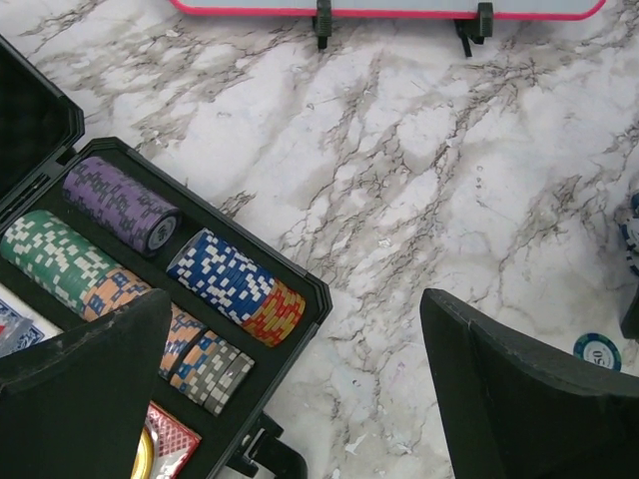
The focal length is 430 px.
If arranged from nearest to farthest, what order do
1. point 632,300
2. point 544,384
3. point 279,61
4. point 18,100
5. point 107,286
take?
point 544,384 < point 107,286 < point 18,100 < point 632,300 < point 279,61

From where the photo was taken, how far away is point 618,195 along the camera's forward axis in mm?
409

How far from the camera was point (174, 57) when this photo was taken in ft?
1.315

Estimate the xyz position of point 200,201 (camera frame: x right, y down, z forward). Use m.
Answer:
(-0.083, -0.027, 0.301)

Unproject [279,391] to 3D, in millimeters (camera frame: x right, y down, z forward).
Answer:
(-30, 111, 315)

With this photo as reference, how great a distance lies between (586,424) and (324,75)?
40.0cm

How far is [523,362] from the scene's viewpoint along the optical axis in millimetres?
83

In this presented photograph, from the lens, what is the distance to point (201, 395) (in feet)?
0.818

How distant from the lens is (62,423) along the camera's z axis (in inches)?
3.26

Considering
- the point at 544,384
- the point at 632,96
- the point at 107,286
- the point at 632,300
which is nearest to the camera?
the point at 544,384

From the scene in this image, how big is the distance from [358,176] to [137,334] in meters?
0.289

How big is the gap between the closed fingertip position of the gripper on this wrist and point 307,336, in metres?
0.136

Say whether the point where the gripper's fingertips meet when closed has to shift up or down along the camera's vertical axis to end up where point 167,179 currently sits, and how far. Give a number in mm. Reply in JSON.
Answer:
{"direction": "up", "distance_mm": 63}

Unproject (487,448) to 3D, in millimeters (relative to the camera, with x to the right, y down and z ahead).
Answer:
(37, 46, 94)

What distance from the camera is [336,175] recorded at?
0.379 metres

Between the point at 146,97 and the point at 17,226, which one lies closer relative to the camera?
the point at 17,226

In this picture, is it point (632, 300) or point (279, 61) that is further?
point (279, 61)

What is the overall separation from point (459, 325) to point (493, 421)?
2.6 cm

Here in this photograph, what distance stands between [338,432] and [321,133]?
0.250 metres

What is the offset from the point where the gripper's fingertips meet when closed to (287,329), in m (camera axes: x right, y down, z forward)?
(-0.013, 0.035, 0.118)

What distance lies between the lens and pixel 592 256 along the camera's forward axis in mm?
383

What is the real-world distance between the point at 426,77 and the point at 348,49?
0.268 ft

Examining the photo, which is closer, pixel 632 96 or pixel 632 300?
pixel 632 300

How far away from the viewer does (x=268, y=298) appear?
270mm

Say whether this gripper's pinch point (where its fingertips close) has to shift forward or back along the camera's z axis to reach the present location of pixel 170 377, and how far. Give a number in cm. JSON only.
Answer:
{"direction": "forward", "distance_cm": 10.3}

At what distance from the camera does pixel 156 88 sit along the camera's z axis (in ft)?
1.272

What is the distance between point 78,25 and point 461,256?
0.408 m
